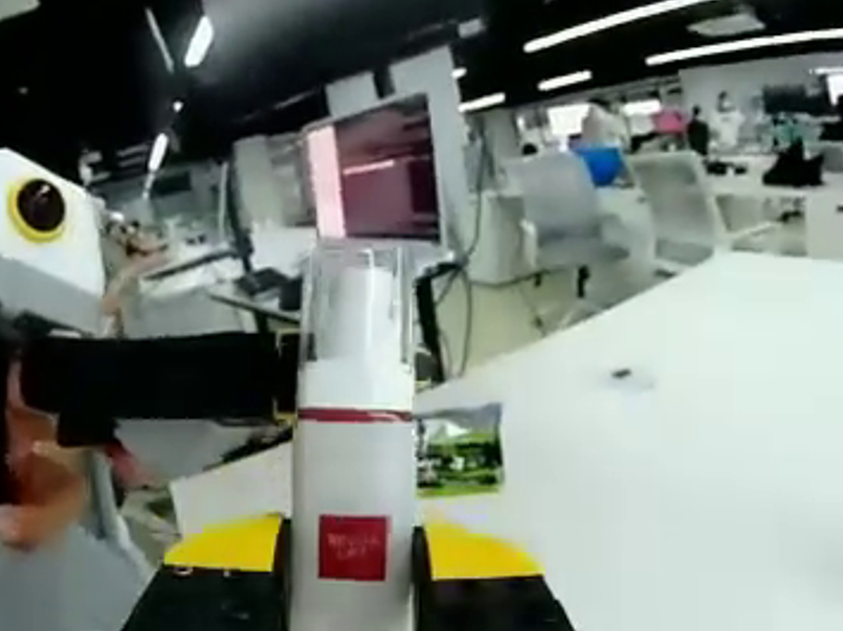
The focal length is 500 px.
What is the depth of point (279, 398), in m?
0.139
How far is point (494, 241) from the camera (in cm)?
338.3
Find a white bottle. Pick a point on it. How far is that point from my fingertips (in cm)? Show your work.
Where the fingertips would meet: at (391, 497), depth ≈ 12.8 cm
White bottle: at (356, 444), depth ≈ 10.5 cm
Forward = object depth - fingertip depth = 10.5 - 12.8 = -2.3 cm
Right of the fingertips ≈ -1.0 cm
Down from the fingertips ≈ -2.3 cm
Straight-line distance = √(forward² + right² + down²) = √((-2.3)² + (-1.0)² + (-2.3)²) = 3.4 cm
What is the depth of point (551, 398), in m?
0.507
